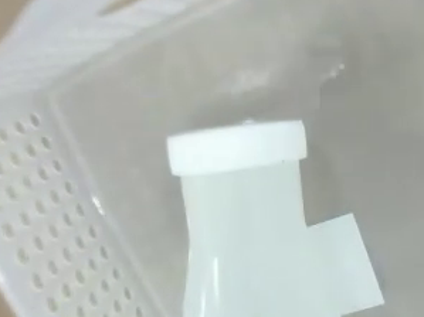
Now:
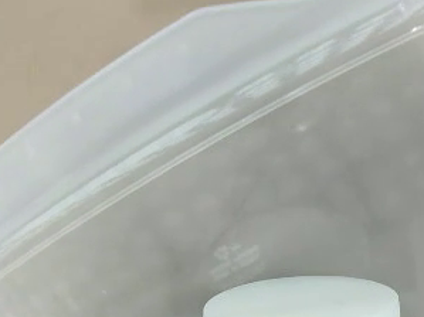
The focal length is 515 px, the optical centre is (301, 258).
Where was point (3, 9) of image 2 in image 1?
out of view
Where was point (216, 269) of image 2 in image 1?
[235, 87]
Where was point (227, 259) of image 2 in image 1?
[244, 81]
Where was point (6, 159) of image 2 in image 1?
out of view
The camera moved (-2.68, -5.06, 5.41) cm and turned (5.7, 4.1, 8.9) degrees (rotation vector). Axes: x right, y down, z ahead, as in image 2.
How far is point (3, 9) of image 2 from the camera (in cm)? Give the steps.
Match in image 1: out of view, so can't triangulate
Depth by eye ≈ 13.1 cm
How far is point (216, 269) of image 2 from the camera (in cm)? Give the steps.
Match in image 1: (235, 87)
Lens distortion: too large to triangulate
Depth by eye ≈ 16.5 cm
